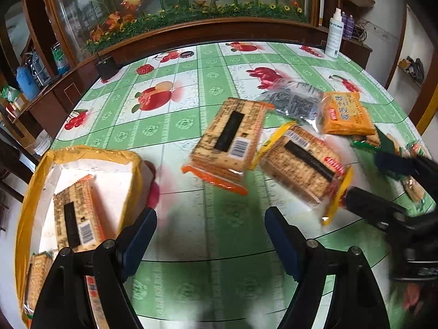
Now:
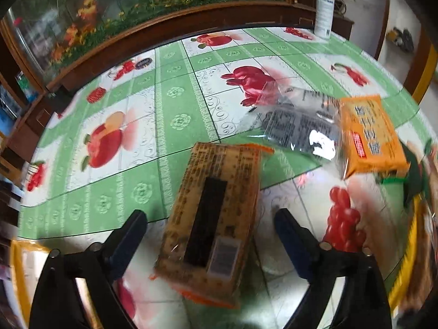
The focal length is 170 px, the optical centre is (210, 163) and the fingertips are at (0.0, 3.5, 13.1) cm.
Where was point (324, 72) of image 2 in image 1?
[322, 79]
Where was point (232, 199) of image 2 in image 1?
[246, 122]
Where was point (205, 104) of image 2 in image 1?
[233, 84]
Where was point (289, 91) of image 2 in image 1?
[289, 82]
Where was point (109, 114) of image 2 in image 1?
[158, 82]
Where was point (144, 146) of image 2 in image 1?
[188, 100]
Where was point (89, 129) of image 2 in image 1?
[139, 89]
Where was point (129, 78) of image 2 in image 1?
[174, 62]
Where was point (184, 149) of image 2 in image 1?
[218, 104]
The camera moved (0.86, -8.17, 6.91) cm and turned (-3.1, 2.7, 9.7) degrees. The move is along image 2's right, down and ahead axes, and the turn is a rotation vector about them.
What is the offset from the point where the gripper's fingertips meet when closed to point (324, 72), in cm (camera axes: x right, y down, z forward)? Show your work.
Same point in image 1: (322, 79)
Lens distortion: significant, but it mostly cancels in the depth
Corrected for the turn = (322, 79) rotated by (3.1, -2.7, -9.7) degrees = (298, 52)
Shift in x = 298 - 324 = -26 px
Pixels from centre = 298 - 210 = 88 px
Depth = (focal length * move right - pixels from centre * move ahead) / shift = (170 * 0.86 - 88 * 6.91) / (-26) = (146.2 - 608.08) / (-26) = -461.88 / (-26) = 17.8 cm
Right of the camera: about 16.6 cm
Down from the camera: about -13.2 cm
From the fingertips = (right, down, depth) - fingertips = (16.6, -13.2, 17.8) - (0.0, 3.5, 13.1) = (16.6, -16.7, 4.7) cm
Between the fingers? no
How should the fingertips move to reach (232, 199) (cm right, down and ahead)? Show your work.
Same point in image 1: (246, 122)
Lens distortion: small
Corrected for the turn = (246, 122) rotated by (3.1, -2.7, -9.7) degrees = (230, 108)
Shift in y = 108 - 199 = -91 px
Pixels from centre = 108 - 163 = -55 px
Depth = (focal length * move down - pixels from centre * move ahead) / shift = (170 * (-8.17) - (-55) * 6.91) / (-91) = (-1388.9 - (-380.05)) / (-91) = -1008.85 / (-91) = 11.1 cm
Right of the camera = (x - centre x) * depth / focal length = (232 - 210) * 11.1 / 170 = 1.4 cm
Down from the camera = (y - centre y) * depth / focal length = (199 - 163) * 11.1 / 170 = 2.4 cm
From the fingertips = (right, down, depth) - fingertips = (1.4, 2.4, 11.1) - (0.0, 3.5, 13.1) = (1.4, -1.1, -2.0) cm
Between the fingers? maybe
